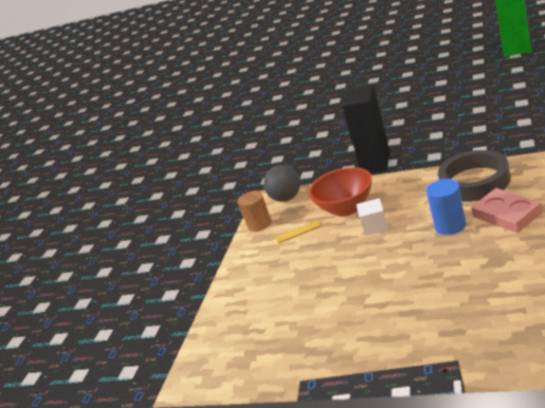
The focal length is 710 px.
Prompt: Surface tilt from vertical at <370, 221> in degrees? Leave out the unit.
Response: 0

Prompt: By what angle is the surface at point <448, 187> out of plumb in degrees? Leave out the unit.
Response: 89

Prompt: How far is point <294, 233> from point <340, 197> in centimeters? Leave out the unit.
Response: 9.3

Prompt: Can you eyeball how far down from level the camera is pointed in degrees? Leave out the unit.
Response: 29

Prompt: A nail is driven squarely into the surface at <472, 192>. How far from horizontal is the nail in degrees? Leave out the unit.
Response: 0

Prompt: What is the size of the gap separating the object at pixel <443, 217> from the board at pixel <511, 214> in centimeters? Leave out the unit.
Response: 1.1

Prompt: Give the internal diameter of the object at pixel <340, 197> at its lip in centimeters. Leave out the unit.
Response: 8.5

